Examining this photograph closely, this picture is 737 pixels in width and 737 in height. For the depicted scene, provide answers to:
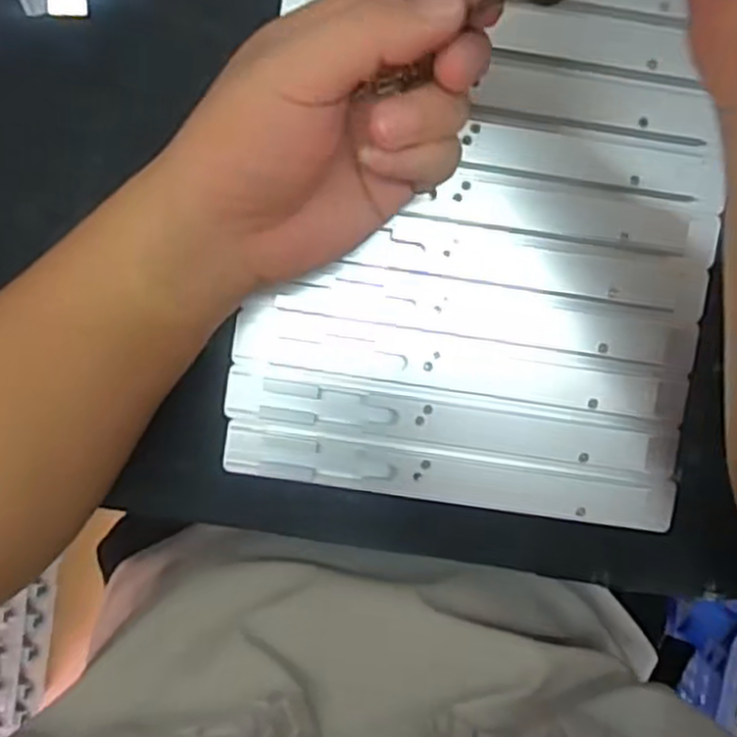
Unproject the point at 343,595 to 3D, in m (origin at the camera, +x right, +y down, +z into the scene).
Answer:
(-0.012, 0.109, 0.368)

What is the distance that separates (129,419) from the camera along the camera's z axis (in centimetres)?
32.2

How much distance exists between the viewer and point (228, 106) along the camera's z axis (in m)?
0.263

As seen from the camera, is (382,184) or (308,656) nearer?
(382,184)

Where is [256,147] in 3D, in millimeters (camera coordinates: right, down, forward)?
(-39, -76, 265)

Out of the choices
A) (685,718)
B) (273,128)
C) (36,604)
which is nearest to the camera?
(273,128)

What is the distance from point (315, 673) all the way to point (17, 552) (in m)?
0.138

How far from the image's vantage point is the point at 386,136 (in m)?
0.264

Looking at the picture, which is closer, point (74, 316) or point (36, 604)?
point (74, 316)

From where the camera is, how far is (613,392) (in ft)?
1.174

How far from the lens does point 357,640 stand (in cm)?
35.1

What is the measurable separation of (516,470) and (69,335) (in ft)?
0.676

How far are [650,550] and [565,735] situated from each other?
0.111 meters

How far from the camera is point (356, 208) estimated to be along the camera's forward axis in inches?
11.87

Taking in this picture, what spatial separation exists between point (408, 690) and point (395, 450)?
0.106 metres

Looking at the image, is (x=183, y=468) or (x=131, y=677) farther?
(x=183, y=468)

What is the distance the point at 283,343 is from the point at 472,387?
9.2 centimetres

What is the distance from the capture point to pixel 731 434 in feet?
1.017

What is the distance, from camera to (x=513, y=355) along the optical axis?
0.358 meters

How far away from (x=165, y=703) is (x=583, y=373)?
0.781ft

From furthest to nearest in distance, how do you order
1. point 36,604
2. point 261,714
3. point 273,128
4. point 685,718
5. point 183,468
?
point 36,604 > point 183,468 > point 685,718 > point 261,714 > point 273,128

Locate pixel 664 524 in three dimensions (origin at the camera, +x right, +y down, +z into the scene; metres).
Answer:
(0.145, 0.076, 0.375)

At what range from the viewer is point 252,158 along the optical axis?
267mm
